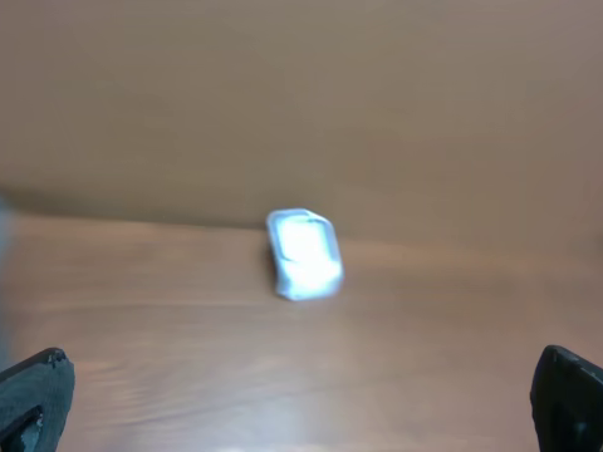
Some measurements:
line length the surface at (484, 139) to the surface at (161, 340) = 23.4 in
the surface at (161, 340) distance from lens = 23.0 in
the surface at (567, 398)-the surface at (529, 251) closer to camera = the surface at (567, 398)
